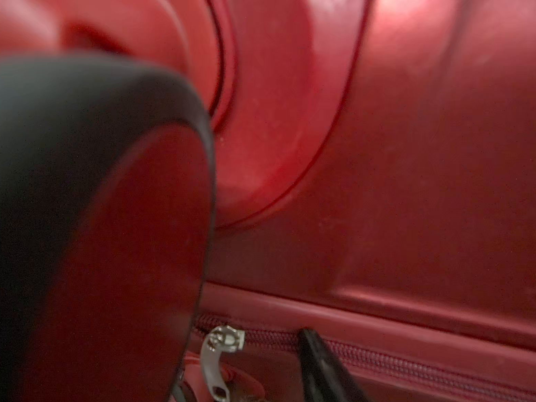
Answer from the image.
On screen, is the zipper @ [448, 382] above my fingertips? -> nope
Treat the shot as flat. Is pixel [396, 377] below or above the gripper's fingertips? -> below
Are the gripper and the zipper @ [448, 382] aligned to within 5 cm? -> nope
